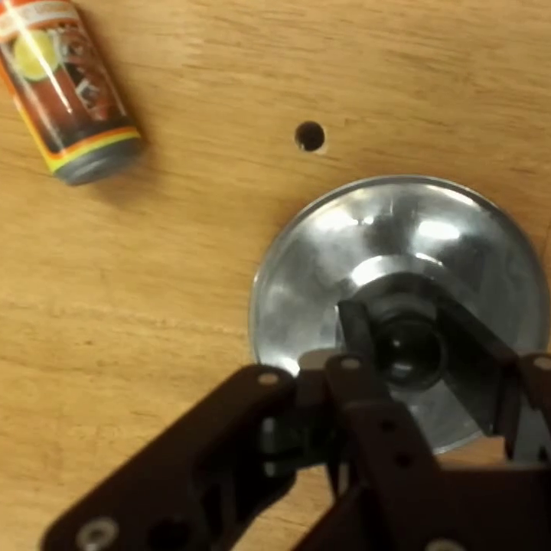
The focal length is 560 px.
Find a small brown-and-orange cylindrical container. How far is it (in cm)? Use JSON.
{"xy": [60, 92], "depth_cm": 15.9}
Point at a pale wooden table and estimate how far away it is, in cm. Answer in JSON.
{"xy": [11, 345], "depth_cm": 21.0}
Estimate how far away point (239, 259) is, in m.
0.193
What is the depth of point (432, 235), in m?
0.172
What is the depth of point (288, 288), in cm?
18.2
